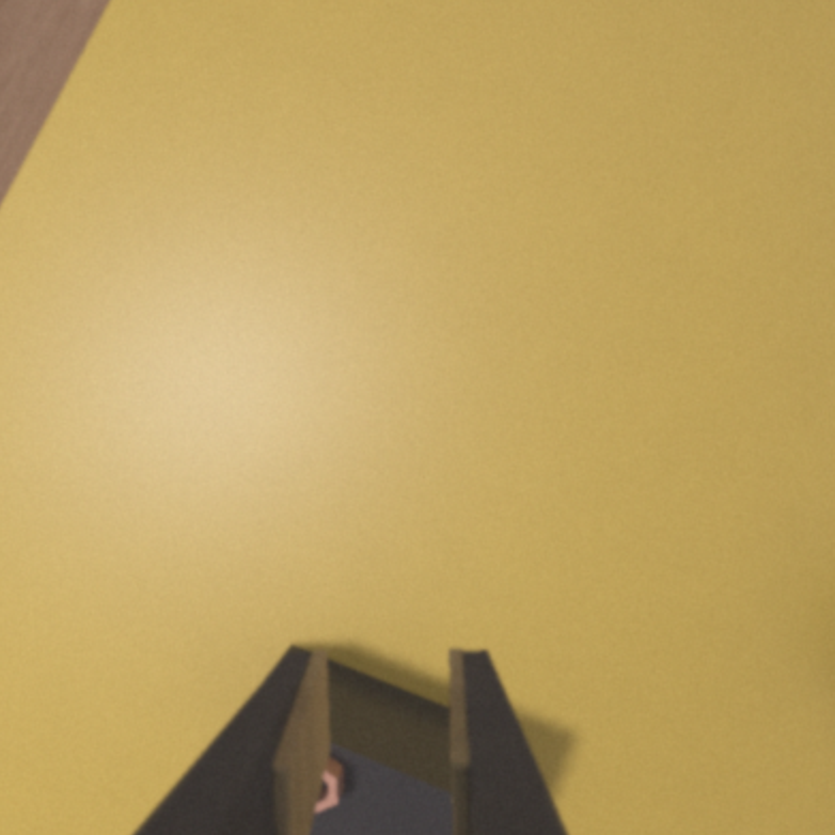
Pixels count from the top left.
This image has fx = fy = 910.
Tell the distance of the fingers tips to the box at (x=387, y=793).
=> Straight-line range from the fingertips to the box: 27.3 cm.
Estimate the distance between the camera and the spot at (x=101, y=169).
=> From where the picture was taken, the spot at (x=101, y=169) is about 45.0 cm away.
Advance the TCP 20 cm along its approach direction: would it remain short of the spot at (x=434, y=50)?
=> yep
